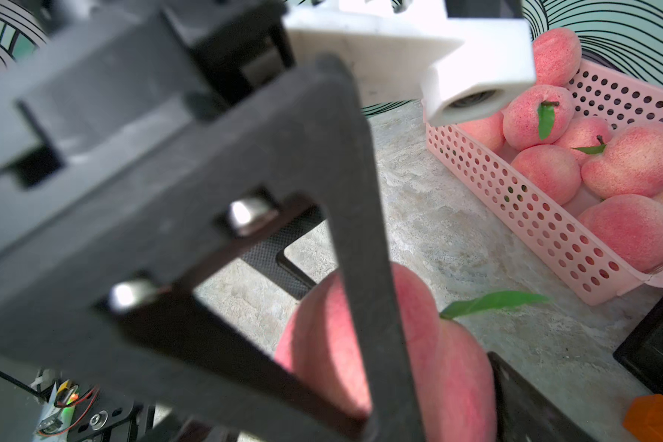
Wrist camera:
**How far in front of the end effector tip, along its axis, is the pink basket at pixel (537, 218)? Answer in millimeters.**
~194 millimeters

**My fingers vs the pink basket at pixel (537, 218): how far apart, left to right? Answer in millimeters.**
right by 199 millimeters

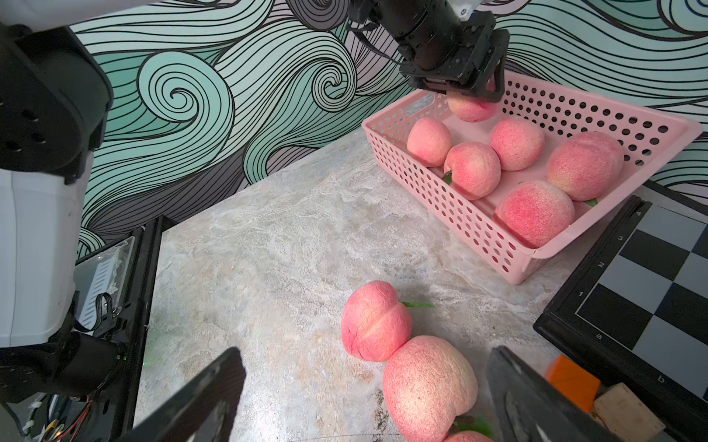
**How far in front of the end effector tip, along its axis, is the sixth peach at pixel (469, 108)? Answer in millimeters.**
~294 millimeters

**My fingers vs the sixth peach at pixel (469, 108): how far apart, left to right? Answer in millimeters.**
right by 142 millimeters

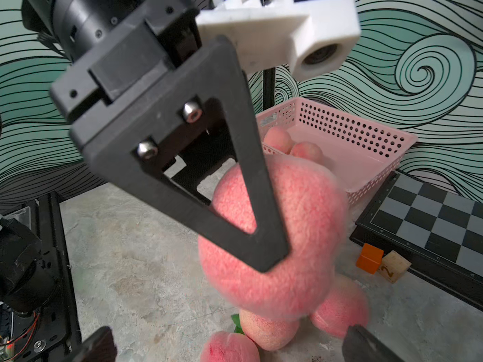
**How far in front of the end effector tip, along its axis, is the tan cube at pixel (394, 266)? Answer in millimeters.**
~219 millimeters

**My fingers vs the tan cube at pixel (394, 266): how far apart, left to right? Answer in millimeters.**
right by 255 millimeters

